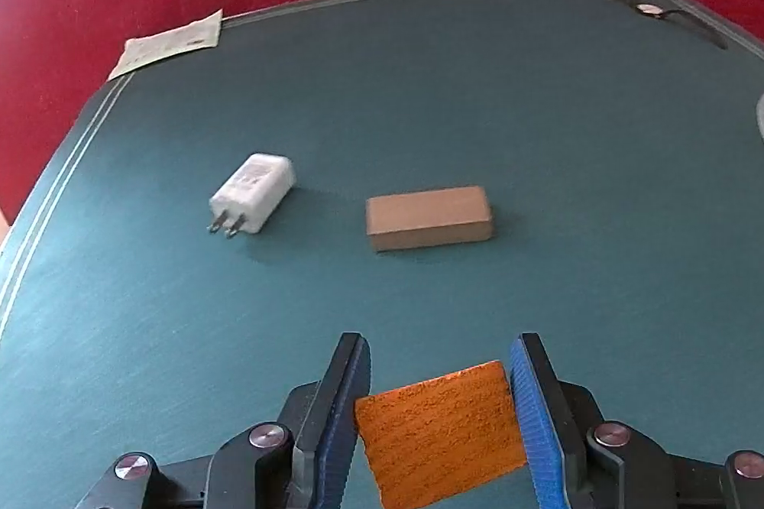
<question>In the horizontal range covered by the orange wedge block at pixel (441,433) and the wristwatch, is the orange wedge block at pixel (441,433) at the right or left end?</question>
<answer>left</answer>
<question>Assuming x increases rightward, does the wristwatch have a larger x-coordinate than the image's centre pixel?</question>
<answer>yes</answer>
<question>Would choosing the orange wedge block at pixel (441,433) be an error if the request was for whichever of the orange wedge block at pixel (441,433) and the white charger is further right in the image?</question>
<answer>no</answer>
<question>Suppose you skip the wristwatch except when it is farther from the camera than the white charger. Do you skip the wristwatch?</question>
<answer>no</answer>
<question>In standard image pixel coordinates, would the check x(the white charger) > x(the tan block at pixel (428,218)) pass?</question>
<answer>no</answer>
